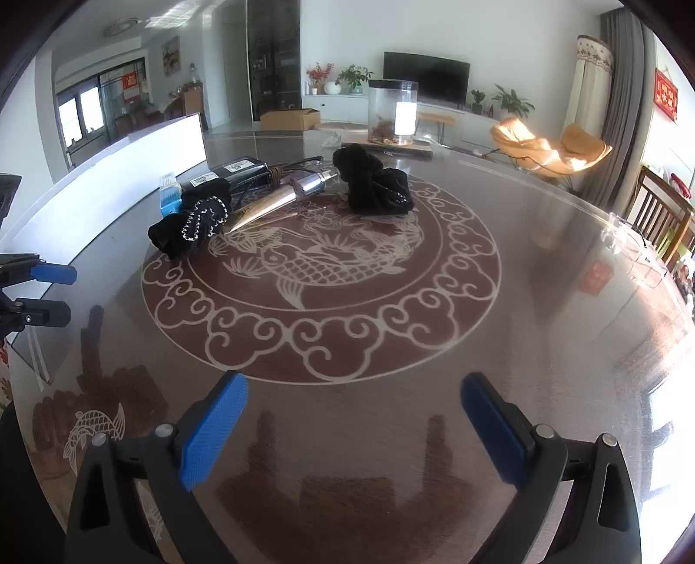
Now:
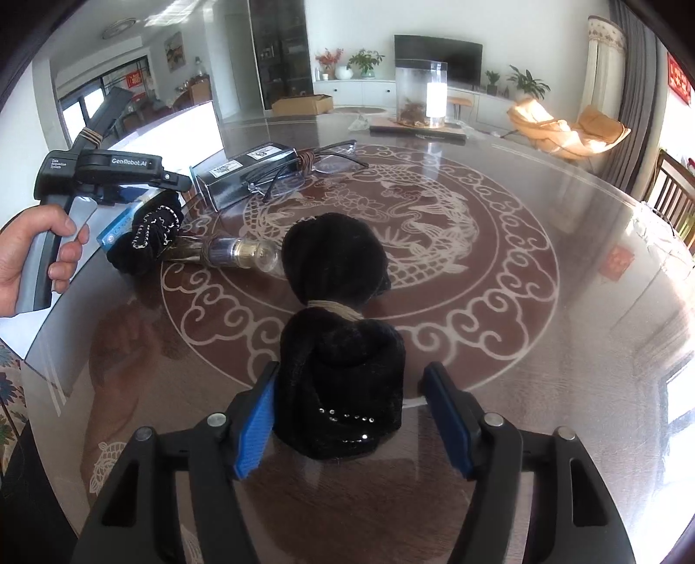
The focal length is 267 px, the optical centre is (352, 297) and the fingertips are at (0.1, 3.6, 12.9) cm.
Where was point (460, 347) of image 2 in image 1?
[388, 336]
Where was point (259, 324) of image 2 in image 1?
[218, 312]
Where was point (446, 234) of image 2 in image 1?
[391, 241]
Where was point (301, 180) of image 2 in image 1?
[270, 192]
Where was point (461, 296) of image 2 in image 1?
[395, 293]
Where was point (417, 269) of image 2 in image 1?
[358, 270]
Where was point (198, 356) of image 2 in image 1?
[167, 338]
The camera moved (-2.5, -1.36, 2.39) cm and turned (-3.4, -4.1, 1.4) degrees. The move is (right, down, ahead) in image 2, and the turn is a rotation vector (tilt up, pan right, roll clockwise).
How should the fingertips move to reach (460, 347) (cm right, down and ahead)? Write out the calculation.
Same point in image 1: (388, 336)
Lens distortion: too large to triangulate
Depth ~ 13.4 cm
Right of the camera ~ 5.9 cm
Down from the camera ~ 2.7 cm
From the fingertips = (right, down, depth) - fingertips = (5.9, 2.7, 13.4) - (0.1, 3.6, 12.9) = (5.8, -0.9, 0.5) cm
Between the fingers? no
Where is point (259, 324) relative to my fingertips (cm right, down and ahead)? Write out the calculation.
Same point in image 1: (218, 312)
Lens distortion: small
Without the rotation = (218, 312) rotated by (3.4, 4.1, -1.4) degrees = (242, 299)
Shift in y = 299 - 324 = -25 px
Pixels from centre = 299 - 297 = 2 px
Depth = (focal length * move down - pixels from centre * move ahead) / shift = (267 * (-1.36) - 2 * 2.39) / (-25) = (-363.12 - 4.78) / (-25) = -367.9 / (-25) = 14.7 cm
Right of the camera ~ -5.4 cm
Down from the camera ~ 1.6 cm
From the fingertips = (right, down, depth) - fingertips = (-5.4, 1.6, 14.7) - (0.1, 3.6, 12.9) = (-5.5, -2.0, 1.8) cm
Between the fingers? no
